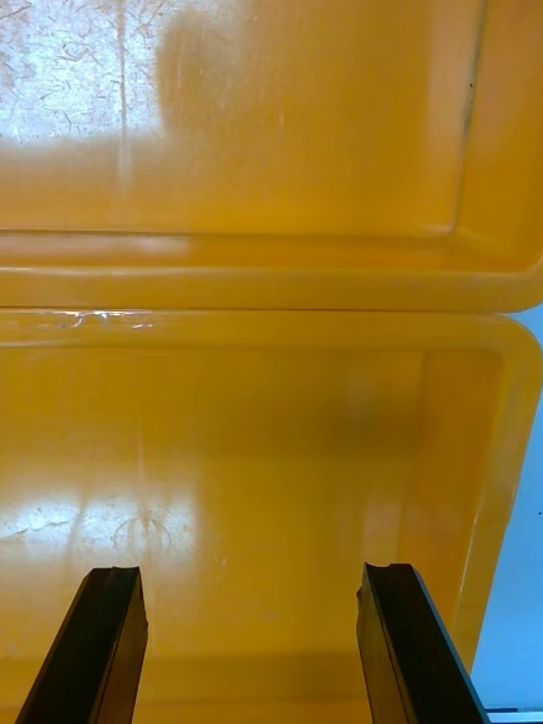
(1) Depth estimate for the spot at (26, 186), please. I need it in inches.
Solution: 8.3 inches
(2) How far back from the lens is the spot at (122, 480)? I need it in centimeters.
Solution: 26.5 centimeters
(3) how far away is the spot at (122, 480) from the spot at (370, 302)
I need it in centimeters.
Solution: 17.0 centimeters
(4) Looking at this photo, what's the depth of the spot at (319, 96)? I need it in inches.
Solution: 8.2 inches
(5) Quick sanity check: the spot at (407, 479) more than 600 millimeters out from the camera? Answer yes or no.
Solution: no
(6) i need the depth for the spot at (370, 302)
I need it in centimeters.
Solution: 17.6 centimeters
